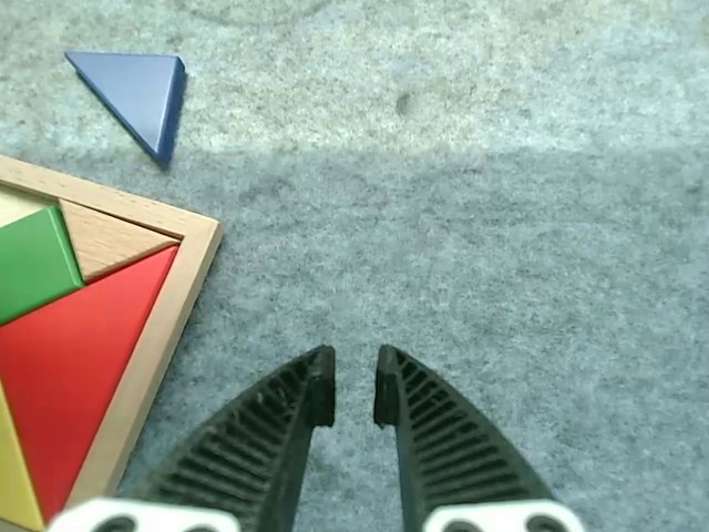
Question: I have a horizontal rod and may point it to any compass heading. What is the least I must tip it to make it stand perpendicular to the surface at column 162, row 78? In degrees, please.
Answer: around 89°

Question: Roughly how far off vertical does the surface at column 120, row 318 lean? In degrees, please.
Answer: around 89°

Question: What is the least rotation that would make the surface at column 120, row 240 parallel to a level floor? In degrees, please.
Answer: around 2°

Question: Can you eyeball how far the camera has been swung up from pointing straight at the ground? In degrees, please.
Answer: around 18°

